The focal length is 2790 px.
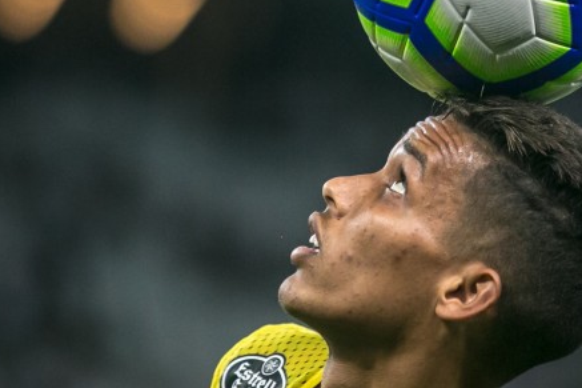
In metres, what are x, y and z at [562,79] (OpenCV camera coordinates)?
(0.56, -0.24, 5.76)

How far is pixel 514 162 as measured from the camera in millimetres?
5343

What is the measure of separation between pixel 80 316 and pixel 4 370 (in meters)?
1.09

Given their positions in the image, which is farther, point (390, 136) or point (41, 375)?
point (390, 136)

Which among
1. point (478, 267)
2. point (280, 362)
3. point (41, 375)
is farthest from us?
point (41, 375)

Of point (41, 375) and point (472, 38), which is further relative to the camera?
point (41, 375)

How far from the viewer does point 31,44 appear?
22858mm

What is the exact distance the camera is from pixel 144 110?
22.4 metres

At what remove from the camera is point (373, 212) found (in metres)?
5.52

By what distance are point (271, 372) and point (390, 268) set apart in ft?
3.15

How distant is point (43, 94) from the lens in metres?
22.3

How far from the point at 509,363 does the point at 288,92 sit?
1780 centimetres

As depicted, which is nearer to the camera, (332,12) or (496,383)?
(496,383)

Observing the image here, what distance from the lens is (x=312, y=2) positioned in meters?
23.3

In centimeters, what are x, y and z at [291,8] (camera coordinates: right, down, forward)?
(0, -157, 2360)

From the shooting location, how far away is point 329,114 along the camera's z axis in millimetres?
23159

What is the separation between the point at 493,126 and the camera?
5442 mm

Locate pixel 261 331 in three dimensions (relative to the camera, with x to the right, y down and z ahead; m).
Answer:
(-0.07, 0.32, 6.60)

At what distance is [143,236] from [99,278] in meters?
0.85

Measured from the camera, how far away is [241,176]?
22406mm

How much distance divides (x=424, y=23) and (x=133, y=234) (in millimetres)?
15404

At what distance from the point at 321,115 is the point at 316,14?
0.98 metres

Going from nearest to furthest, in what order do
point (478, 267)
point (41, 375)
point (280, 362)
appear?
point (478, 267)
point (280, 362)
point (41, 375)
